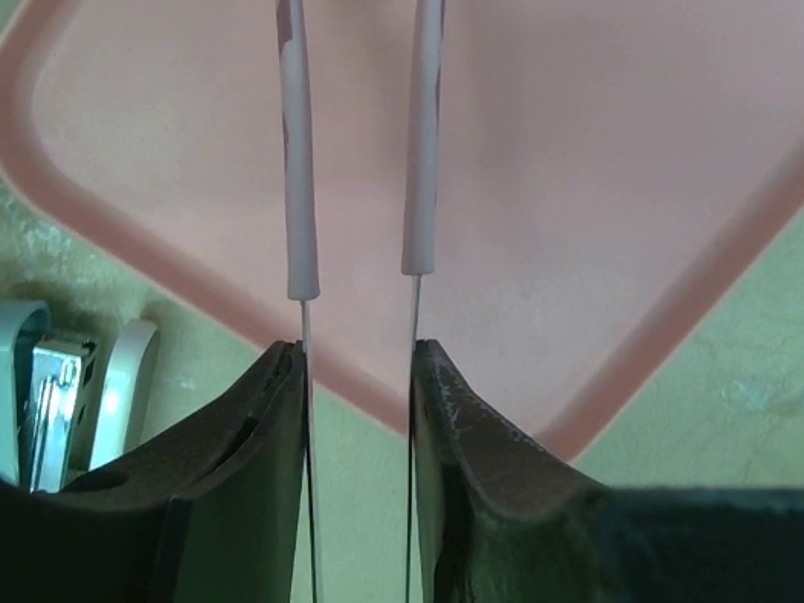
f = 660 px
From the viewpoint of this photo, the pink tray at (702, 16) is 20 centimetres away.
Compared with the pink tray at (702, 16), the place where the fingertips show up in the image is lower.
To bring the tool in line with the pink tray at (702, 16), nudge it right.
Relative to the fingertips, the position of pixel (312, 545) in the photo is lower.
